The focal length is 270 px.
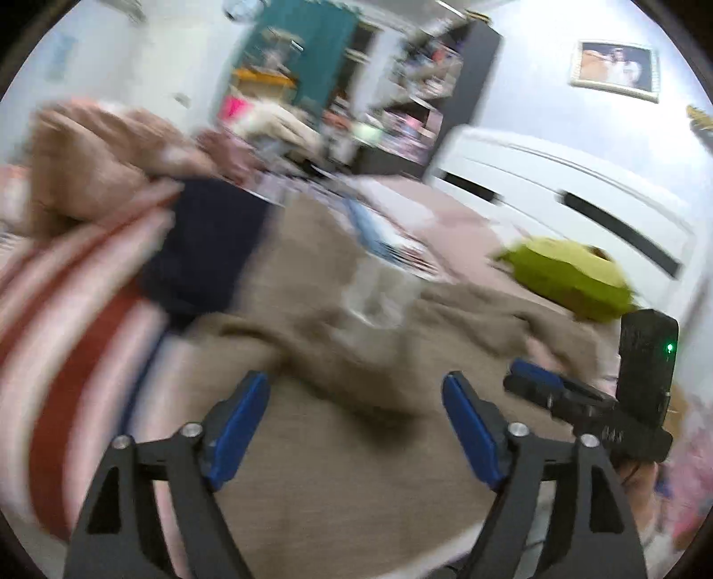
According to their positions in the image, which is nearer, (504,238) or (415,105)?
(504,238)

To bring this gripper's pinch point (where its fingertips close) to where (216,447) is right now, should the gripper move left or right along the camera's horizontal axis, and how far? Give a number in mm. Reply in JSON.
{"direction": "left", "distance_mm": 43}

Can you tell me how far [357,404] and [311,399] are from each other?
0.047 metres

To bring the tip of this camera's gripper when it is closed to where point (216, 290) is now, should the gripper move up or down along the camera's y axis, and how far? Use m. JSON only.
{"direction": "up", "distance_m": 0.046}

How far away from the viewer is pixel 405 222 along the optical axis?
96.7cm

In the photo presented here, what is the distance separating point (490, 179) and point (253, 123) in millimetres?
1402

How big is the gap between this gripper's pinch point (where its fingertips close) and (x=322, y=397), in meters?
0.135

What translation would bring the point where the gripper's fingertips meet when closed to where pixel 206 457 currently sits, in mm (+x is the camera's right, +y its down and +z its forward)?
(-45, 13, -67)

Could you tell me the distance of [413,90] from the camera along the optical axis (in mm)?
1646

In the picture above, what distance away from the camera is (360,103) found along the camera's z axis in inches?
94.69

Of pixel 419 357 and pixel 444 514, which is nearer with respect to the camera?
pixel 444 514

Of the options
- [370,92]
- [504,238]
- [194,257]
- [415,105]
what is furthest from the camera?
[370,92]

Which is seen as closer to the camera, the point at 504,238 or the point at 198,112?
the point at 504,238

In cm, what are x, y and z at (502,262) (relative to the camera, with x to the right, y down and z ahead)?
(39.1, -10.2, 65.7)

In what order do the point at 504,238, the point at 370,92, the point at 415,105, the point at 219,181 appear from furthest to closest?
the point at 370,92
the point at 415,105
the point at 504,238
the point at 219,181

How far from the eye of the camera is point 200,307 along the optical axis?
0.272 metres

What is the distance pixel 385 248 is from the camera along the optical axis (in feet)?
2.481

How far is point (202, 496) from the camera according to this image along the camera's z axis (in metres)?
0.047

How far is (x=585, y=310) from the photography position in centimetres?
45.5

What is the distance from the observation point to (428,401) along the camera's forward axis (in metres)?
0.294

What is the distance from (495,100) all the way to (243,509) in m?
1.938

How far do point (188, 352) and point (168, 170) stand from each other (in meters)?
0.803

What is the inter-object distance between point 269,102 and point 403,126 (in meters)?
1.070

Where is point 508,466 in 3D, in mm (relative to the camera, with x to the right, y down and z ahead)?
(46, 50, 62)

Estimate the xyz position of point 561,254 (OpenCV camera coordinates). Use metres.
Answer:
(0.486, -0.110, 0.511)

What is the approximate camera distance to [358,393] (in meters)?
0.251

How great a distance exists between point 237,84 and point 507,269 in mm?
2828
